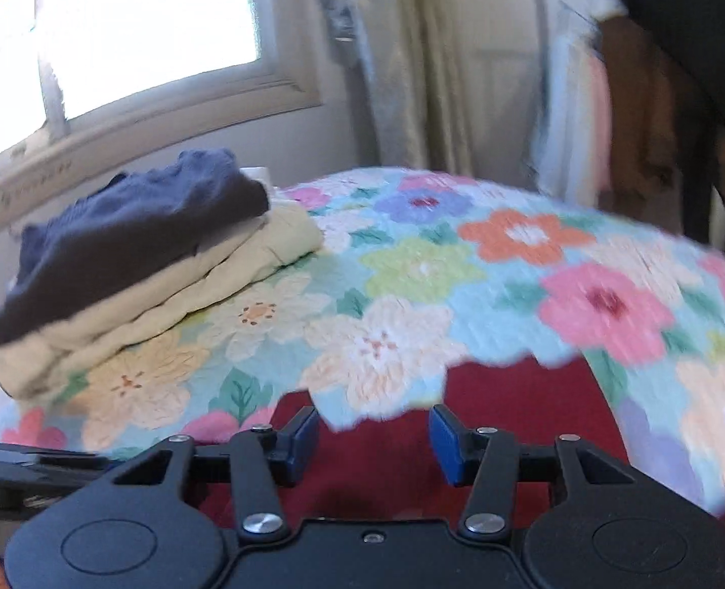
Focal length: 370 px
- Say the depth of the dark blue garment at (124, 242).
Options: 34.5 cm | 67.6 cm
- 34.5 cm
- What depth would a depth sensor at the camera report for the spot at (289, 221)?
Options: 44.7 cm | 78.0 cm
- 44.7 cm
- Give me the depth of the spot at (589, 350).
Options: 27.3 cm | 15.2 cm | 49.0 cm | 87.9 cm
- 27.3 cm
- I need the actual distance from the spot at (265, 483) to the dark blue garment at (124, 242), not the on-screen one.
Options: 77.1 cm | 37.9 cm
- 37.9 cm
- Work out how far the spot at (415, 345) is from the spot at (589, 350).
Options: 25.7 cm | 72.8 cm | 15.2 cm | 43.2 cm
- 15.2 cm
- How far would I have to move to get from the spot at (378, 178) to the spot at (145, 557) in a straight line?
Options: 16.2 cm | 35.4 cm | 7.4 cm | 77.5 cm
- 77.5 cm
